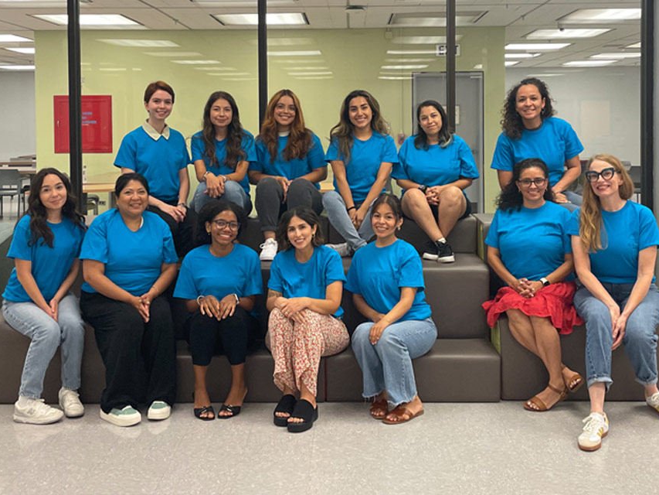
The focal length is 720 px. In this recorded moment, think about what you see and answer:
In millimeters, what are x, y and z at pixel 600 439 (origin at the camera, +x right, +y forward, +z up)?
(1157, 3081, -819)

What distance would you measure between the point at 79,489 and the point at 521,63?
5.63 m

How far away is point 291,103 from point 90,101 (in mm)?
2552

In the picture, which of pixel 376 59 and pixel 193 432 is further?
pixel 376 59

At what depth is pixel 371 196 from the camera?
444cm

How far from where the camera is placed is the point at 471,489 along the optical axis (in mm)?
2660

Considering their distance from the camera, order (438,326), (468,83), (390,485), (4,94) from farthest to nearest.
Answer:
(468,83) > (4,94) > (438,326) > (390,485)

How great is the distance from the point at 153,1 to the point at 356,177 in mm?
3262

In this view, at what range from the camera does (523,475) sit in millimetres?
2777

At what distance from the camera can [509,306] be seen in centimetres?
367

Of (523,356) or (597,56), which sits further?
(597,56)

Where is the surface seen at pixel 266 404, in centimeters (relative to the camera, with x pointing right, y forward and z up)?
(-33, 372, -81)

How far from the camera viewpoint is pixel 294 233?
3559 mm

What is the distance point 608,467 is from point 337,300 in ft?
4.67

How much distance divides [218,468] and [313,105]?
14.2ft

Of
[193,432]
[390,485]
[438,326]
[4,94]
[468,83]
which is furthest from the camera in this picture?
[468,83]

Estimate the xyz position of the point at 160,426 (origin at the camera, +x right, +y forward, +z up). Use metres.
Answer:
(-0.80, 3.40, -0.84)

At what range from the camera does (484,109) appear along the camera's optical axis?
7.13m

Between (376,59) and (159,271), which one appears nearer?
(159,271)

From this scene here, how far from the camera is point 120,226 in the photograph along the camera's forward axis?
373cm

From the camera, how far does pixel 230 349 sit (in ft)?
11.7

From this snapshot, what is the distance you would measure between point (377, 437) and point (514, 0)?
515 cm

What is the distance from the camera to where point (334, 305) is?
3574mm
